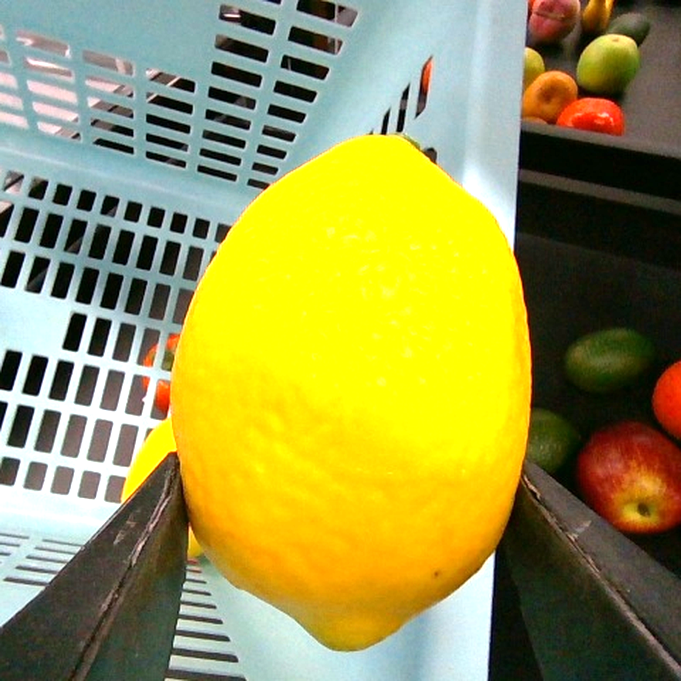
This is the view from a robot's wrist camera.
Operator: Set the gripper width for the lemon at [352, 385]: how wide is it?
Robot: about 56 mm
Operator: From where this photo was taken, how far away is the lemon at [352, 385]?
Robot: about 71 mm
